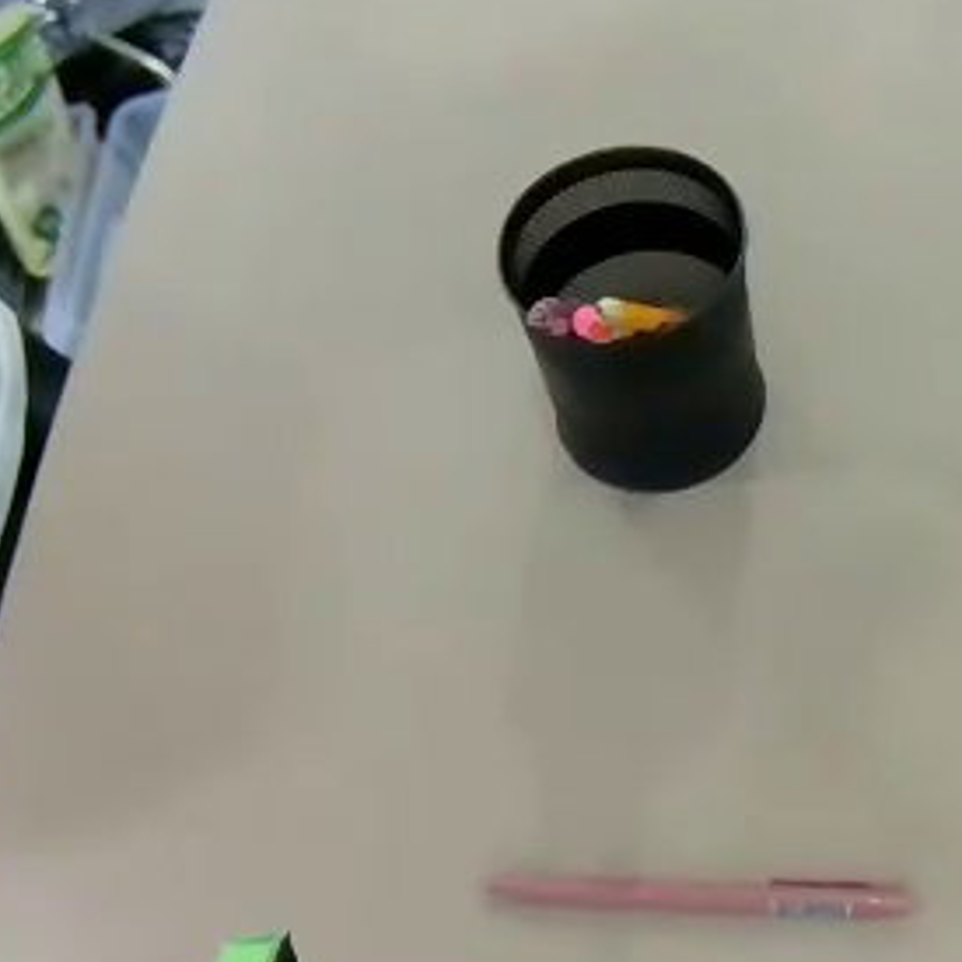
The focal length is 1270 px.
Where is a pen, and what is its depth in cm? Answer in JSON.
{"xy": [701, 897], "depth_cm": 41.1}
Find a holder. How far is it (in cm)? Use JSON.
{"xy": [634, 330], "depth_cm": 38.4}
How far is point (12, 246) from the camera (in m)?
1.634
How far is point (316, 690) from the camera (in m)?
0.466
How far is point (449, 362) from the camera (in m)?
0.516
